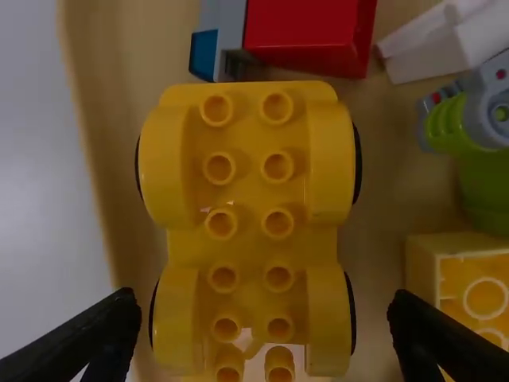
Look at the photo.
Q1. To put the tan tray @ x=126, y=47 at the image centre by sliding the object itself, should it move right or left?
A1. right

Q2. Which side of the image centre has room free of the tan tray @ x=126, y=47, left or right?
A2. right

